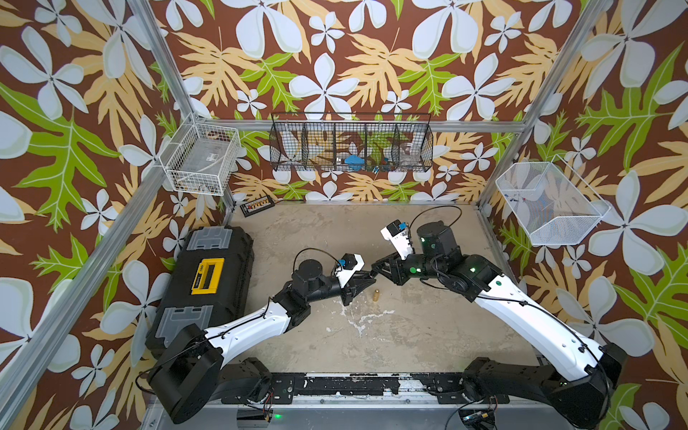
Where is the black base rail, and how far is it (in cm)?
(443, 388), 75.7 cm
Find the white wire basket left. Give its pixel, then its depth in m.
(201, 161), 0.869 m
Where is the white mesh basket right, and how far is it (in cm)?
(555, 206), 82.5 cm
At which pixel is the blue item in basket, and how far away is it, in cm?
(355, 162), 95.6 cm
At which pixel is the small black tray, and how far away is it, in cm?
(254, 205), 119.2 cm
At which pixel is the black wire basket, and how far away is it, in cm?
(317, 142), 102.7 cm
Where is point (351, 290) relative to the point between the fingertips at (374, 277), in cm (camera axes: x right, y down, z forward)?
-6.7, 2.0, -6.6
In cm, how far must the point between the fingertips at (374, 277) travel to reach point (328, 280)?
13.6
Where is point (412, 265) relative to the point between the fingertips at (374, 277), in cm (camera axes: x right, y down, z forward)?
7.4, -5.0, -12.2
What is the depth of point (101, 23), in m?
0.599
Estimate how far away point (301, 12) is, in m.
0.709
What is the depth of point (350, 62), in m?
0.799
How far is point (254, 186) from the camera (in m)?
1.194
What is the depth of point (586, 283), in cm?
71.8
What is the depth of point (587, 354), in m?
0.403
